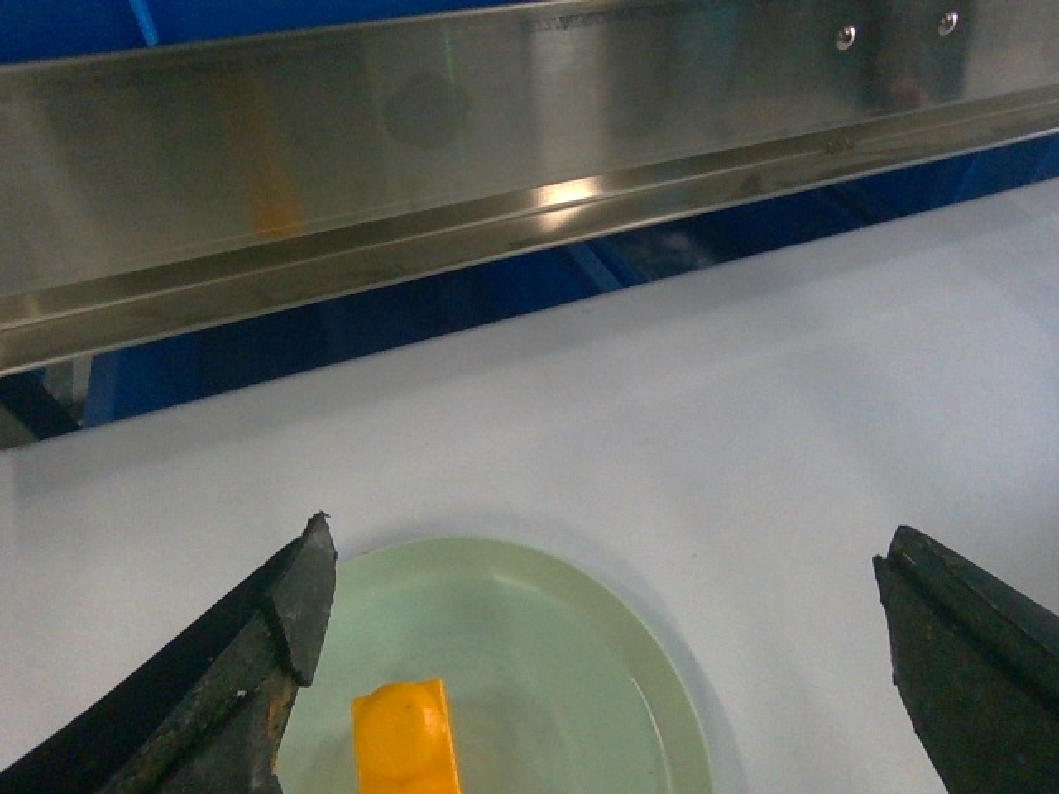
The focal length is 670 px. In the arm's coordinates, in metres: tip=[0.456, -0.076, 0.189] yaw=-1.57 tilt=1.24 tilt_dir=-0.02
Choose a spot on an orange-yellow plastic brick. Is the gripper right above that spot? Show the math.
Orange-yellow plastic brick: at (406, 735)
Spot straight below the gripper: below the picture
Offset right in the picture ≈ -0.046 m
Offset up in the picture ≈ 0.005 m
Picture right, in the arm's axes = (cos(yaw), sin(yaw)) = (cos(-1.57), sin(-1.57)) = (0.001, -1.000)
Picture up, in the arm's axes = (-sin(yaw), cos(yaw)) = (1.000, 0.001)
Move = offset right × picture right + offset up × picture up = -0.046 × (0.001, -1.000) + 0.005 × (1.000, 0.001) = (0.005, 0.046) m
New position = tip + move = (0.456, -0.076) + (0.005, 0.046) = (0.461, -0.030) m
Length of the move = √(0.005² + 0.046²) = 0.046 m
Lined up (within 0.02 m)? 0.046 ≥ 0.02, so no
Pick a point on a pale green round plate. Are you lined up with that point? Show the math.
Pale green round plate: at (579, 647)
Spot straight below the gripper: below the picture
Offset right in the picture ≈ 0.009 m
Offset up in the picture ≈ 0.051 m
Picture right, in the arm's axes = (cos(yaw), sin(yaw)) = (cos(-1.57), sin(-1.57)) = (0.001, -1.000)
Picture up, in the arm's axes = (-sin(yaw), cos(yaw)) = (1.000, 0.001)
Move = offset right × picture right + offset up × picture up = 0.009 × (0.001, -1.000) + 0.051 × (1.000, 0.001) = (0.051, -0.009) m
New position = tip + move = (0.456, -0.076) + (0.051, -0.009) = (0.507, -0.085) m
Length of the move = √(0.051² + (-0.009)²) = 0.052 m
Lined up (within 0.02 m)? 0.052 ≥ 0.02, so no
